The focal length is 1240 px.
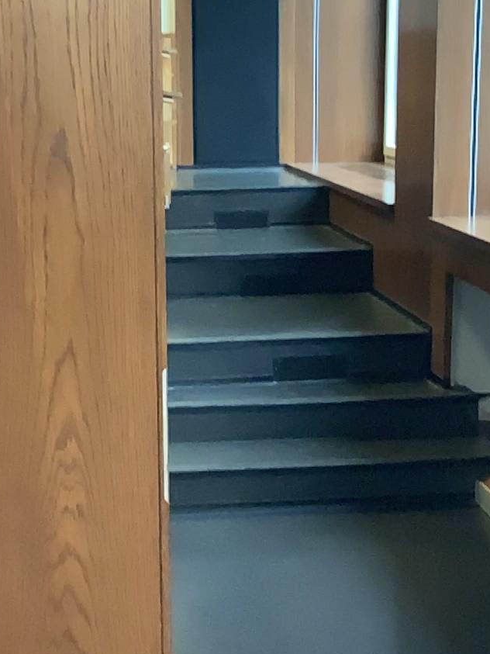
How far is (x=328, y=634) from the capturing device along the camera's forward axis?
349cm

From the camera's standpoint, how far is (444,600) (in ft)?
12.2

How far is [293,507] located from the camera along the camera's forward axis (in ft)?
14.4

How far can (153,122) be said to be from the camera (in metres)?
1.82

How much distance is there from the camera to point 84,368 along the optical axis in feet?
6.13

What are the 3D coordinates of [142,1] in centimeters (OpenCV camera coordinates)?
(-15, -47, 177)

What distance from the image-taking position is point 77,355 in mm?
1864

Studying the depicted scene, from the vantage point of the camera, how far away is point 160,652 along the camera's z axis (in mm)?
1981

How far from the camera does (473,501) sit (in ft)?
14.5

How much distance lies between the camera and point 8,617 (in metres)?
1.93
